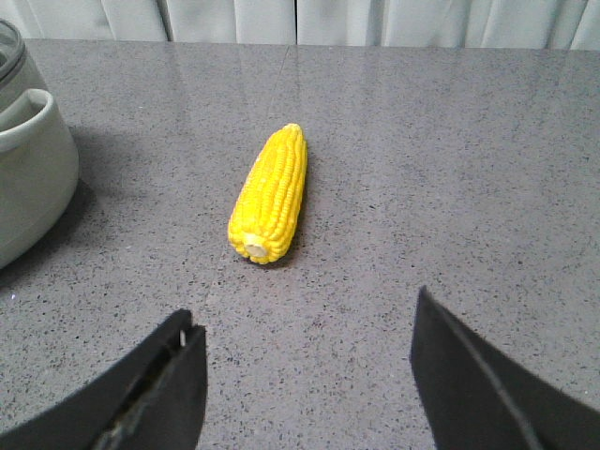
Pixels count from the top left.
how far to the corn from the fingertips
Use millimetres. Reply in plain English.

233mm from the fingertips.

